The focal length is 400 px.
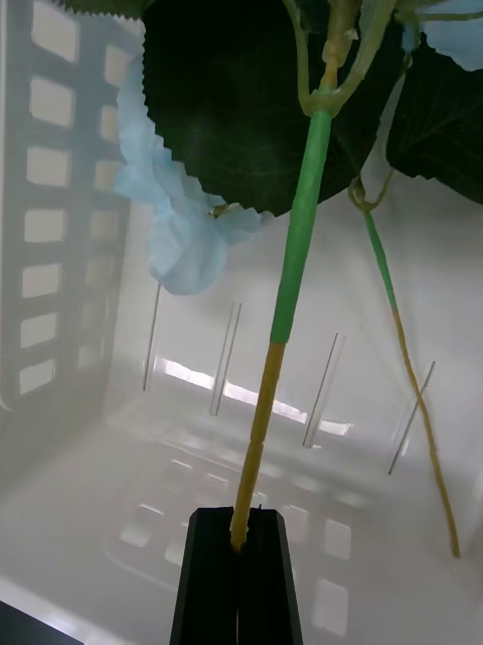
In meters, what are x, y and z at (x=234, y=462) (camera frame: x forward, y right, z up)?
(0.244, -0.003, -0.086)

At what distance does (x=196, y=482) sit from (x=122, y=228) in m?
0.154

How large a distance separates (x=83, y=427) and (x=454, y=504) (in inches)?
8.91

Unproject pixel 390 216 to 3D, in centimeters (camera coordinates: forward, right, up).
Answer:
(19.9, 7.7, 5.4)

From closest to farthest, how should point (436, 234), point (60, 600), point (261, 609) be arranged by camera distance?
1. point (261, 609)
2. point (60, 600)
3. point (436, 234)

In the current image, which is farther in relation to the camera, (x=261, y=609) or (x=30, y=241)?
(x=30, y=241)

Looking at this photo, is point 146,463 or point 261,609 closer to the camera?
point 261,609

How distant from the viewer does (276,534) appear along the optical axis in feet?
0.310

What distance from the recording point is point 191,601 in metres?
0.080

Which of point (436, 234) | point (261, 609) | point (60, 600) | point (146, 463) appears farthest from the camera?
point (146, 463)

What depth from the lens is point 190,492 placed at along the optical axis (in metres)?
0.218

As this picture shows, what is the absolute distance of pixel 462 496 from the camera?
0.227 m

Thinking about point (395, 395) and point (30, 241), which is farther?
point (395, 395)

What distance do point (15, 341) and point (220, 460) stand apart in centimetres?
13.5

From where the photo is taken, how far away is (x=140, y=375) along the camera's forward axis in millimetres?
257

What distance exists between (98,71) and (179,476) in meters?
0.212

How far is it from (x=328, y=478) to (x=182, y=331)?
12.6 cm

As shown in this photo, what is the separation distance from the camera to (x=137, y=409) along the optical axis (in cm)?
26.2

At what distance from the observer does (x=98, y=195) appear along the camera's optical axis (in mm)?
210

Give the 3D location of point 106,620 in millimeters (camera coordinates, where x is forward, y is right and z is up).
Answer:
(152, -52, -116)

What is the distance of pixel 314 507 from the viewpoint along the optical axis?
22.9cm

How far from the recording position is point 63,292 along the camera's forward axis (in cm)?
20.3

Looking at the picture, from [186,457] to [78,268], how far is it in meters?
0.129
